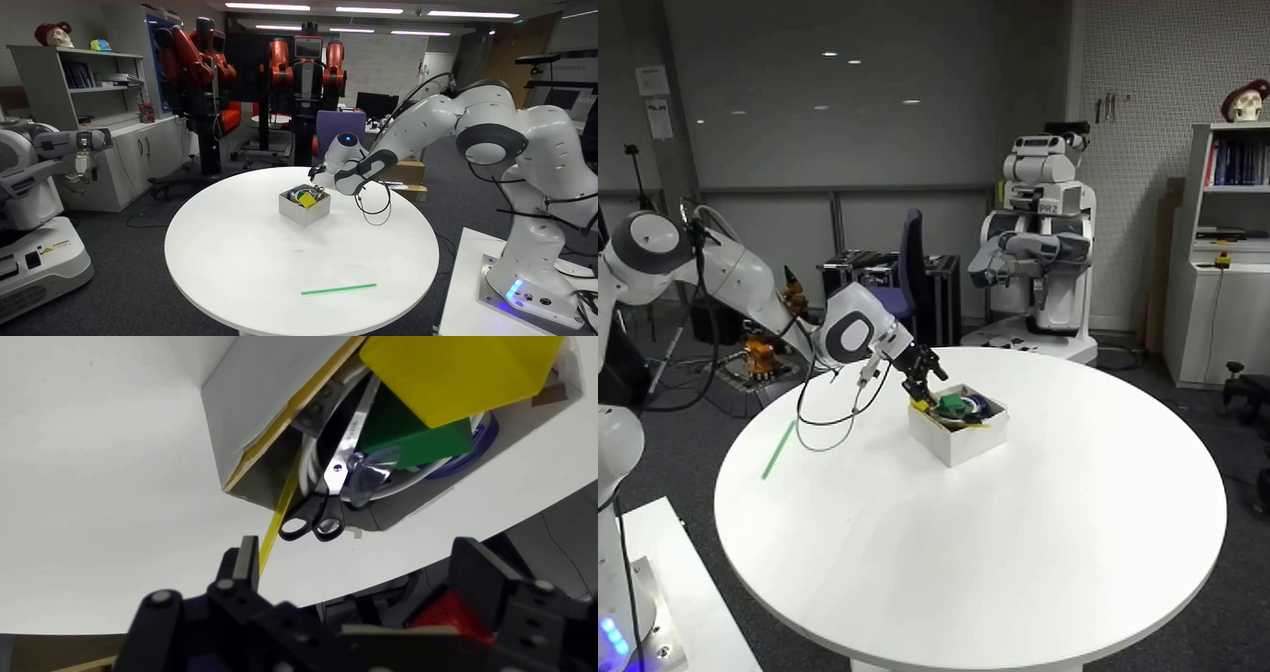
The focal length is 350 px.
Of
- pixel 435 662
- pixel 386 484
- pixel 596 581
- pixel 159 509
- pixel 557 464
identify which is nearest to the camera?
pixel 435 662

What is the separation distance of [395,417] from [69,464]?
0.846 feet

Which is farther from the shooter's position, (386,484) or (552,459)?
(552,459)

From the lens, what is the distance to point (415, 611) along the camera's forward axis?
11.829ft

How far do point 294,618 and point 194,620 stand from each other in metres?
0.035

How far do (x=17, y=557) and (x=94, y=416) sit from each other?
0.215 m

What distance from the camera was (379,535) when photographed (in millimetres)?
573

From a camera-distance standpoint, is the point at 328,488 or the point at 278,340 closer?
the point at 278,340

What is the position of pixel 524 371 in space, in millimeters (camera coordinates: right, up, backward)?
(74, 44, -120)

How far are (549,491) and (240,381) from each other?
2.030 feet

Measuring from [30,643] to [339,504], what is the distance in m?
2.073

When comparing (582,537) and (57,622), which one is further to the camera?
(582,537)

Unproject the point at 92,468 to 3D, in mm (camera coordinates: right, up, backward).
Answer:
(-176, 30, -294)

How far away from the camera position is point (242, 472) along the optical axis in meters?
0.203

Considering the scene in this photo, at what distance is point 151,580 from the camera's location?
47.8 cm

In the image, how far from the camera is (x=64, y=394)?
235 millimetres

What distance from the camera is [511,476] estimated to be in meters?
0.533

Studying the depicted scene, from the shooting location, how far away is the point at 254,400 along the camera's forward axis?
7.84 inches

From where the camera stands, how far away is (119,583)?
46.3 centimetres

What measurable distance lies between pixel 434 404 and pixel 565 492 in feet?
2.106

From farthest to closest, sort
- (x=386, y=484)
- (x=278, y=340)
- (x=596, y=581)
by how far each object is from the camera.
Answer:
(x=596, y=581)
(x=386, y=484)
(x=278, y=340)

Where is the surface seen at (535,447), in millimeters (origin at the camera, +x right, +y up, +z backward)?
(315, 75, -484)

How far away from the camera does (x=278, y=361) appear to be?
19.1 cm
